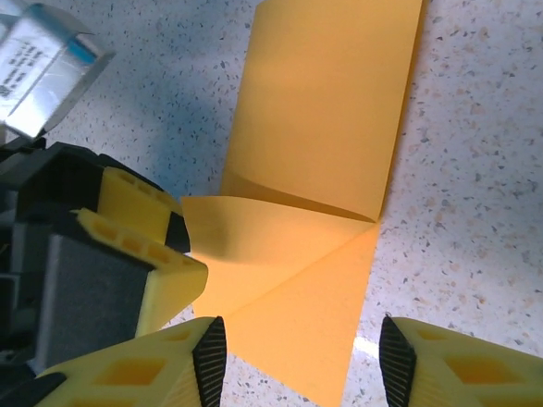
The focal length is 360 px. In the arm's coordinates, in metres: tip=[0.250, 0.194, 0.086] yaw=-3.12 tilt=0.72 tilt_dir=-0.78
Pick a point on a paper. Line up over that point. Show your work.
Paper: at (287, 236)
Going straight down, the gripper lands at: (395, 284)
Gap right in the image ≈ -0.052 m
Gap up in the image ≈ 0.020 m
Image right, in the arm's axes = (cos(yaw), sin(yaw)) = (cos(-3.12), sin(-3.12)) = (-1.000, -0.022)
Image up, in the arm's axes = (-sin(yaw), cos(yaw)) = (0.022, -1.000)
Move = gap right · image right + gap up · image up = -0.052 · (-1.000, -0.022) + 0.020 · (0.022, -1.000) = (0.052, -0.019) m
Target = tip + move = (0.250, 0.194) + (0.052, -0.019) = (0.302, 0.175) m
Distance to move = √(0.052² + (-0.019)²) = 0.055 m
Lined up already (within 0.02 m)? 0.055 ≥ 0.02, so no
